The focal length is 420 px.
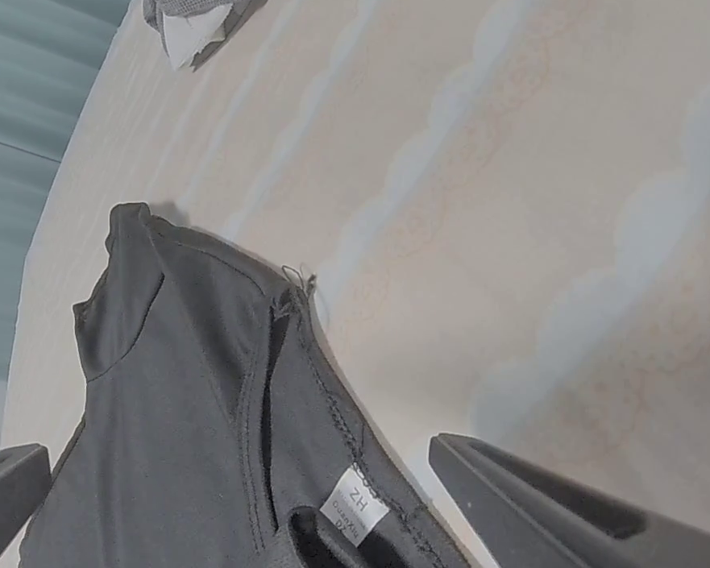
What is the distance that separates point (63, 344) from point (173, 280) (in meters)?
0.39

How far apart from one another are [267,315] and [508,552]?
4.95 inches

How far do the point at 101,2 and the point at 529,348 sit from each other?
5.312ft

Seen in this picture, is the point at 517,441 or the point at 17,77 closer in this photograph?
the point at 517,441

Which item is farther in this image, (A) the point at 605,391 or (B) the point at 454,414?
(B) the point at 454,414

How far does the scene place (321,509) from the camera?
13.9cm

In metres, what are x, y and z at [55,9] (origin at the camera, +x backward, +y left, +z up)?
(-0.986, 0.964, 0.944)

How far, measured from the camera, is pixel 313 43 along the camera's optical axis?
0.669 feet

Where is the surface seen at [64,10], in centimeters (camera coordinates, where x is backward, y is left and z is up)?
(-100.8, 93.7, 94.2)

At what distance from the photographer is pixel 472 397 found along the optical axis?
0.389 ft

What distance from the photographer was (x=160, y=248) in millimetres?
228

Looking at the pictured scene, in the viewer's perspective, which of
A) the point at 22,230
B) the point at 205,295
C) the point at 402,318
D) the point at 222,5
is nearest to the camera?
the point at 402,318

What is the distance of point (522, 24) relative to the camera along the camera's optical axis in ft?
0.41

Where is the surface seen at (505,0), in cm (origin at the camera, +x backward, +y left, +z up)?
(-12.9, -5.8, 9.5)

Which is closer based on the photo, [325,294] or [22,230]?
[325,294]

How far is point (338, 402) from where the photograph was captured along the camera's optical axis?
0.489 feet

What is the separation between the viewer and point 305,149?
191mm

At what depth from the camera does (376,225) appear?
155mm

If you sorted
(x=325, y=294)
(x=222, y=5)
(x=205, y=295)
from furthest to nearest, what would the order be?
1. (x=222, y=5)
2. (x=205, y=295)
3. (x=325, y=294)

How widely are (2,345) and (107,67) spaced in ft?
6.64

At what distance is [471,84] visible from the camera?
13.6cm

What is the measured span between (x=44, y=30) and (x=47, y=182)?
65.6cm

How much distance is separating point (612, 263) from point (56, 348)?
631 mm
